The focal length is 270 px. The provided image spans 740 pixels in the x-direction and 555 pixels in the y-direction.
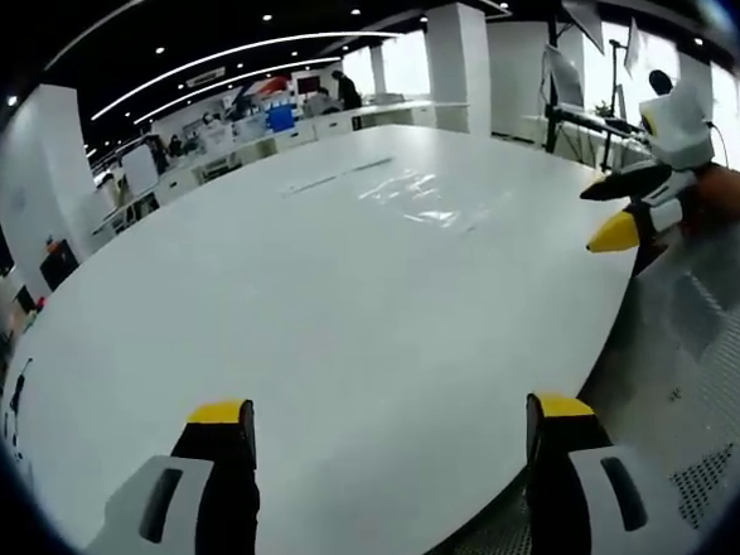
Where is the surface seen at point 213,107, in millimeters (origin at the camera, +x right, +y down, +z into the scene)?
(-3587, -3781, 4332)

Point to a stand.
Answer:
[565, 81]

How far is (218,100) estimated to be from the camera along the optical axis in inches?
168.33

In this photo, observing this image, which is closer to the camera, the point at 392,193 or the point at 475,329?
the point at 475,329

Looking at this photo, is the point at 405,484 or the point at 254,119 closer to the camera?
the point at 405,484

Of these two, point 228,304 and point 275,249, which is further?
point 275,249

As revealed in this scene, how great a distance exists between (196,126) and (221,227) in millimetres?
5591

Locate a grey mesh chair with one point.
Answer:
(695, 379)

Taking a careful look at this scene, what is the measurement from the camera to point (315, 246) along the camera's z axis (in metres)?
0.347

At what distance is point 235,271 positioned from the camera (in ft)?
1.095

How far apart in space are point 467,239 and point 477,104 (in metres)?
4.674

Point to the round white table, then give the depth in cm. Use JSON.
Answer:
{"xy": [254, 304], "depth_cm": 27.4}

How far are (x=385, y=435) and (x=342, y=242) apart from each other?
0.246 meters

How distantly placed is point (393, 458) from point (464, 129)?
464.9 centimetres

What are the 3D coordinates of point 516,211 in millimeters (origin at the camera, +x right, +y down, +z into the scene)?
(219, -101, 351)

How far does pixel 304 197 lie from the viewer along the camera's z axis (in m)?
0.504

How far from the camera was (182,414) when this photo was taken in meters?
0.172

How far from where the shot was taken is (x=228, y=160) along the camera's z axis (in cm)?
344.0

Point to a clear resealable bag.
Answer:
(420, 203)

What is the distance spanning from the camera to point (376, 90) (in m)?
5.063

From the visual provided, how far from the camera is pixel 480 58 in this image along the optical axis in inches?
121.77
